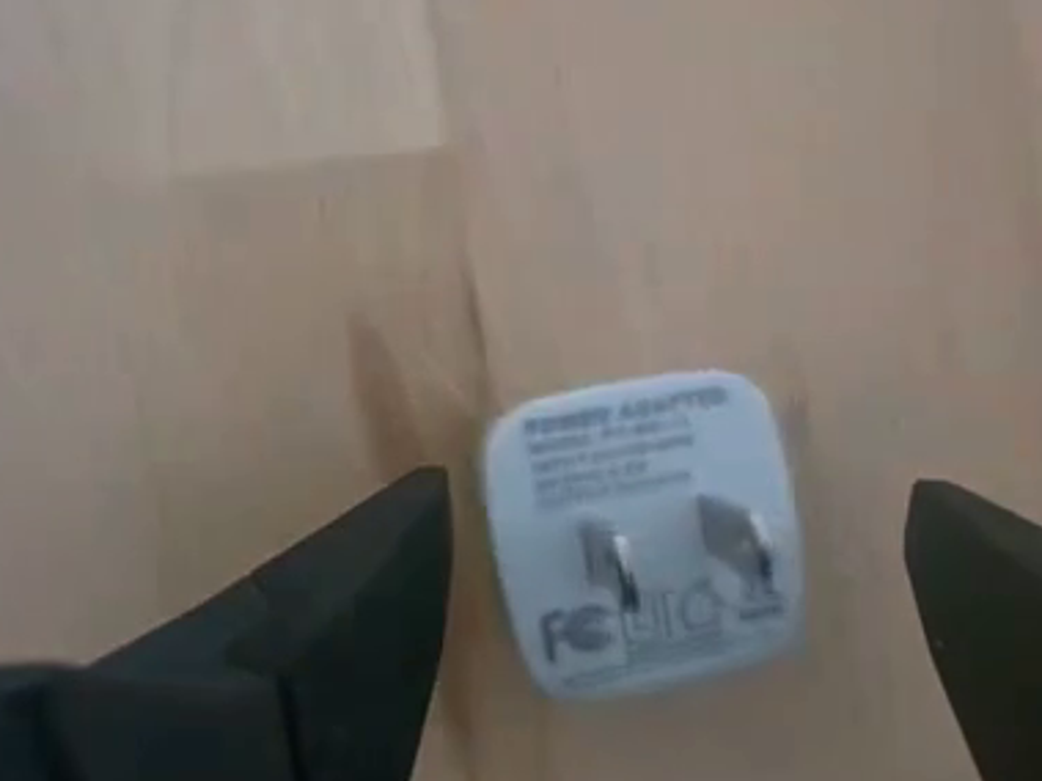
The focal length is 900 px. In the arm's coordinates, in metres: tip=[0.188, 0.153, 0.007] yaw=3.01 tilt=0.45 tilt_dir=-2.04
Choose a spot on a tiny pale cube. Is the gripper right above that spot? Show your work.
Tiny pale cube: at (639, 529)
Spot straight below the gripper: (704, 535)
Gap right in the picture ≈ -0.010 m
Gap up in the picture ≈ 0.003 m
Picture right, in the arm's axes = (cos(yaw), sin(yaw)) = (cos(3.01), sin(3.01)) = (-0.991, 0.131)
Picture up, in the arm's axes = (-sin(yaw), cos(yaw)) = (-0.131, -0.991)
Move = gap right × picture right + gap up × picture up = -0.010 × (-0.991, 0.131) + 0.003 × (-0.131, -0.991) = (0.010, -0.004) m
Goal = tip + move = (0.188, 0.153) + (0.010, -0.004) = (0.198, 0.149) m
Length of the move = √(0.010² + (-0.004)²) = 0.011 m
Lined up (within 0.02 m)? 0.011 < 0.02, so yes
